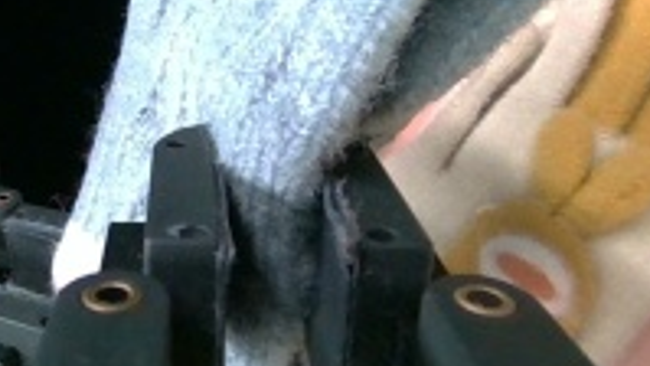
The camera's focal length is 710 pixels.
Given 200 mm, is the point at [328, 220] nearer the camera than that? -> Yes.
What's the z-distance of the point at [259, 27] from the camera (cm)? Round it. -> ~10 cm.
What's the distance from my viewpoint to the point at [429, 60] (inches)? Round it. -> ~4 in.
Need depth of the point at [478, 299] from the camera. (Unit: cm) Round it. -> ~8 cm.
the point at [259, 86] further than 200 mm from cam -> No.
